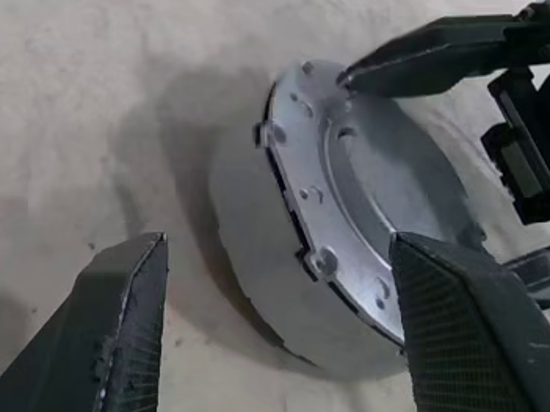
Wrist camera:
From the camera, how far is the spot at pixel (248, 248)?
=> roughly 153 mm
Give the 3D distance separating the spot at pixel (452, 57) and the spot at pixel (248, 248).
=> roughly 88 mm
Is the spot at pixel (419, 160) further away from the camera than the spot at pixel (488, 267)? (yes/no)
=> yes
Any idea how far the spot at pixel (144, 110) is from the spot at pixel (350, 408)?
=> roughly 102 mm
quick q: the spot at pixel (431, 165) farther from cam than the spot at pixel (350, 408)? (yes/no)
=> yes
